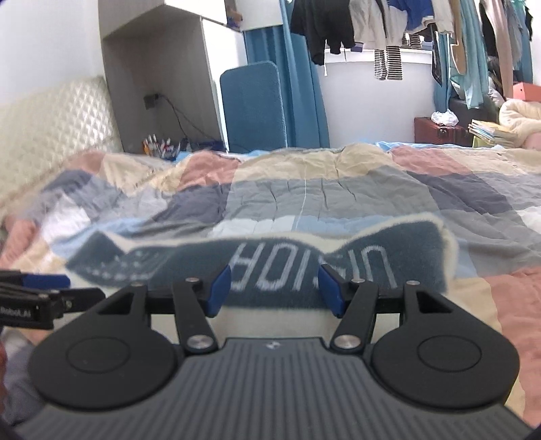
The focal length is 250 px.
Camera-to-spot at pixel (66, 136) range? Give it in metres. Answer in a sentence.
That's 0.798 m.
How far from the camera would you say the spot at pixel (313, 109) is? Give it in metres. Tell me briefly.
Maybe 2.008 m.
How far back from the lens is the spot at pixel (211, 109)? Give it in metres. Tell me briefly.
Approximately 1.403 m.
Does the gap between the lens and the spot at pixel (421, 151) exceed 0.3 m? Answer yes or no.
yes
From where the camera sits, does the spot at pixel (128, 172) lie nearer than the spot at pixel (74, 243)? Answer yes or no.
no
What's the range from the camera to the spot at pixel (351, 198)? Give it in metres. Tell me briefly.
0.478 m or so.
